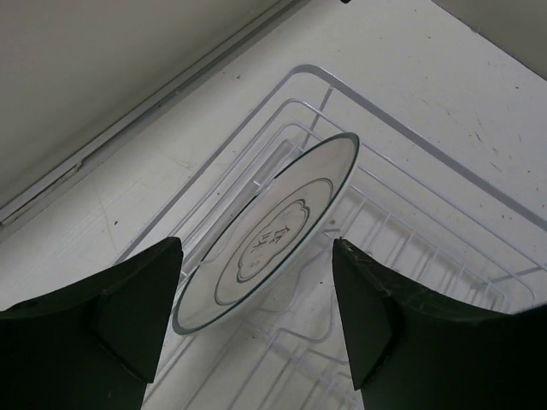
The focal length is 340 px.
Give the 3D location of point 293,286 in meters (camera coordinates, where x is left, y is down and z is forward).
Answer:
(-0.026, 0.076, 0.327)

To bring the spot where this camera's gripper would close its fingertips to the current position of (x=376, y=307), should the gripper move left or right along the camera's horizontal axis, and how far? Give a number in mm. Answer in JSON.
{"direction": "right", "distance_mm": 34}

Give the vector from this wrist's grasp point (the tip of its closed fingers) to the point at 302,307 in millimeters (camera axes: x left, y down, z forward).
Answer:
(-40, 79, 172)

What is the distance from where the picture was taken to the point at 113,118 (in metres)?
0.357

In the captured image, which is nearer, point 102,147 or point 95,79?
point 95,79

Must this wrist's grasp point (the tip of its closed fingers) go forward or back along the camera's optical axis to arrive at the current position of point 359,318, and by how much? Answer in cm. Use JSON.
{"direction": "back", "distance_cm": 4.4}

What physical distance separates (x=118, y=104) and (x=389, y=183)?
0.307m

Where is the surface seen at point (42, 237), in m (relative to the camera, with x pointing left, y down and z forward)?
(0.210, 0.027, 0.311)

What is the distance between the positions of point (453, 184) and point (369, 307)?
35.8 cm

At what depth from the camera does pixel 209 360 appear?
0.295 meters

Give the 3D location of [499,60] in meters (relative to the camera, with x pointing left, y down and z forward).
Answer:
(-0.331, -0.211, 0.473)

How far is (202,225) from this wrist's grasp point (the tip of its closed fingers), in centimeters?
19.5

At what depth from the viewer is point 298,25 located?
443mm

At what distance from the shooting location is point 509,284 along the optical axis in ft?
1.176

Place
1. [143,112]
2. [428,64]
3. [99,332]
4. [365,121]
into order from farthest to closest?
[428,64] → [365,121] → [143,112] → [99,332]

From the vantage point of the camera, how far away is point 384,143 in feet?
1.304

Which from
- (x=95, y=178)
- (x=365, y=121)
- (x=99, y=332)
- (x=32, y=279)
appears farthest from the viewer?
(x=365, y=121)

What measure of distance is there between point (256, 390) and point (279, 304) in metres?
0.077

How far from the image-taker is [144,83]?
360mm

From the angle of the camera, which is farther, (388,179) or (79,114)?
(388,179)

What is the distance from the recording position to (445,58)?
45.9 cm

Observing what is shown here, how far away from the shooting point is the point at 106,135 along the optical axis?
0.357 metres

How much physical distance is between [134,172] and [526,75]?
54.0 centimetres

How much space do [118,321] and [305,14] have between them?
0.476 metres

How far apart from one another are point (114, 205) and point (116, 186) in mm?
20

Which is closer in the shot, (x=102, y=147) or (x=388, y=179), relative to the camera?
(x=102, y=147)

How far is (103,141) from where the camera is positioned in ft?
1.161
